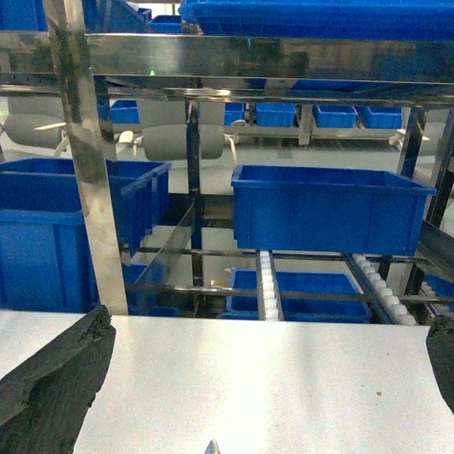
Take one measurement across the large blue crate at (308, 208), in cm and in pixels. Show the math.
True size ≈ 44.2 cm
Endpoints: (234, 206), (422, 213)
Size in the image = √((422 − 234)² + (213 − 206)²) = 188 px
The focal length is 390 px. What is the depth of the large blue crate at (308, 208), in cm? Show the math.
Distance from the camera = focal length × true size ÷ size in the image = 390 × 44.2 ÷ 188 = 91.7 cm
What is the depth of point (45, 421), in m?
0.07
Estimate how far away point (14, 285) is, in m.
0.59
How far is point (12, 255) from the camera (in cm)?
57.8
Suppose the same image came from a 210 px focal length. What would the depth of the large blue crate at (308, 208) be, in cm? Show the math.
Distance from the camera = focal length × true size ÷ size in the image = 210 × 44.2 ÷ 188 = 49.4 cm
